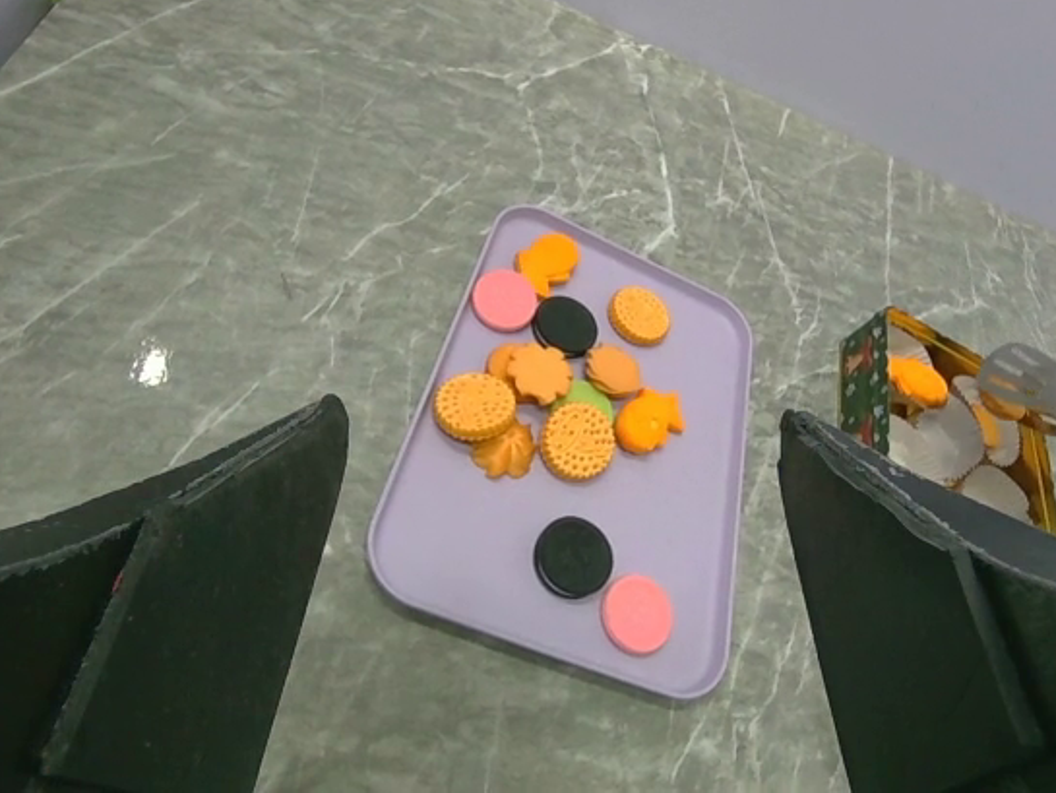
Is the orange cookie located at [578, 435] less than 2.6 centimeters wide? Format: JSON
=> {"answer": false}
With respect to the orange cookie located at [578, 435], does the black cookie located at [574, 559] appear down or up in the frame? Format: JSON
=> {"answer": "down"}
